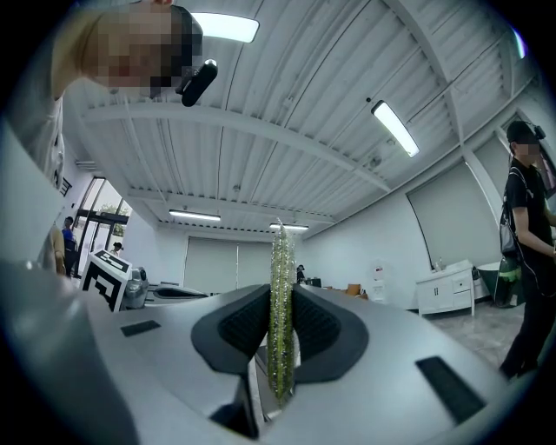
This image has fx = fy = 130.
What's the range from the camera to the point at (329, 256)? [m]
About 4.149 m

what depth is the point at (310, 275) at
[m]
About 4.816 m

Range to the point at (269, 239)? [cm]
About 501.8 cm

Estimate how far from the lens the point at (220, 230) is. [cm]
About 437.5 cm

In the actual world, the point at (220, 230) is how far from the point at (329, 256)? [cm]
About 385.0 cm

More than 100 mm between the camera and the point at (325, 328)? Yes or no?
No

